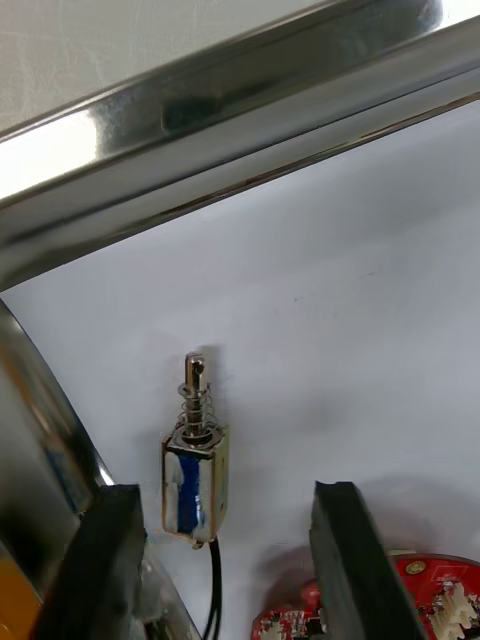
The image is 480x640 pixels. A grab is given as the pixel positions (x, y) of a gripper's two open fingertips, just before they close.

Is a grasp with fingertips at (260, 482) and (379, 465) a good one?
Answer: No

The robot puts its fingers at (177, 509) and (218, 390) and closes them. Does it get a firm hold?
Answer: No

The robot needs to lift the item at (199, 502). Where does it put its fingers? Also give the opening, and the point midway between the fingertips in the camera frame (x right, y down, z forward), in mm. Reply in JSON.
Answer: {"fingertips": [[125, 453], [266, 449]], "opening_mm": 41, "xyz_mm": [-10, 41, 114]}

